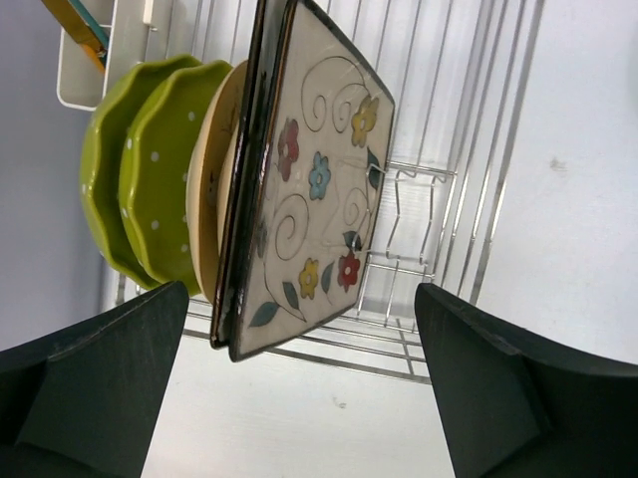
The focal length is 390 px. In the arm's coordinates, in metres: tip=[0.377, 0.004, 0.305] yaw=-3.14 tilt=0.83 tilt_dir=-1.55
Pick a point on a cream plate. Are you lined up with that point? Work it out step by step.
Cream plate: pixel (211, 179)
Spot straight below the gripper: (314, 256)
Error right in the picture ≈ -0.061 m
Error up in the picture ≈ 0.052 m
Picture right, in the arm's axes = (cos(yaw), sin(yaw)) = (cos(-3.14), sin(-3.14)) = (-1.000, -0.002)
Picture up, in the arm's axes = (-sin(yaw), cos(yaw)) = (0.002, -1.000)
Move = error right × picture right + error up × picture up = -0.061 × (-1.000, -0.002) + 0.052 × (0.002, -1.000) = (0.061, -0.052) m
New position = tip + move = (0.377, 0.004) + (0.061, -0.052) = (0.438, -0.048) m
Length of the move = √(0.061² + (-0.052)²) = 0.080 m
Lined up (within 0.02 m)? 0.080 ≥ 0.02, so no
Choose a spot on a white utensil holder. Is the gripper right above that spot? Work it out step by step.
White utensil holder: pixel (84, 82)
Spot straight below the gripper: (314, 256)
Error right in the picture ≈ -0.186 m
Error up in the picture ≈ 0.139 m
Picture right, in the arm's axes = (cos(yaw), sin(yaw)) = (cos(-3.14), sin(-3.14)) = (-1.000, -0.002)
Picture up, in the arm's axes = (-sin(yaw), cos(yaw)) = (0.002, -1.000)
Move = error right × picture right + error up × picture up = -0.186 × (-1.000, -0.002) + 0.139 × (0.002, -1.000) = (0.186, -0.139) m
New position = tip + move = (0.377, 0.004) + (0.186, -0.139) = (0.563, -0.135) m
Length of the move = √(0.186² + (-0.139)²) = 0.232 m
Lined up (within 0.02 m)? 0.232 ≥ 0.02, so no
